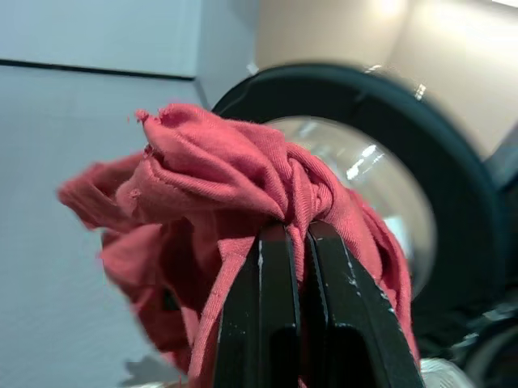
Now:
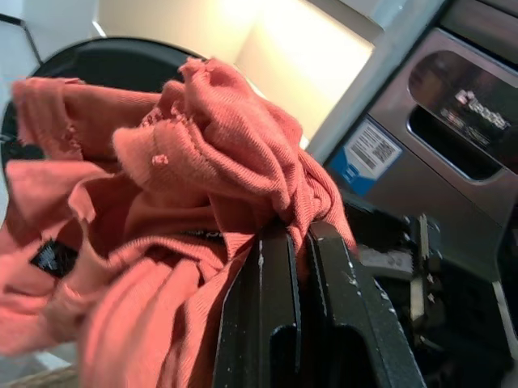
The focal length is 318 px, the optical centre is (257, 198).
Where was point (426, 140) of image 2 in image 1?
out of view
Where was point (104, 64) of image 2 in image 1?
[269, 92]
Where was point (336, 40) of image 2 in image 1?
out of view
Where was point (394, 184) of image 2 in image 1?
out of view
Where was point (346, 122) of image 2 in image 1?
out of view
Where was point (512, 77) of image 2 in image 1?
out of view
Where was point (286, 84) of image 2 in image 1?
[459, 87]
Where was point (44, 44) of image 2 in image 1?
[210, 94]
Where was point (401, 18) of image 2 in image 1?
out of view
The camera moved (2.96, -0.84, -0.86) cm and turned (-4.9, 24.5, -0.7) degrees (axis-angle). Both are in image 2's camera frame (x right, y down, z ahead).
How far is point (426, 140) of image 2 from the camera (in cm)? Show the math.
In image 1: out of view, so can't triangulate
Depth ≈ 33.1 cm
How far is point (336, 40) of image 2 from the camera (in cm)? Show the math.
In image 1: out of view, so can't triangulate
Depth ≈ 36.7 cm
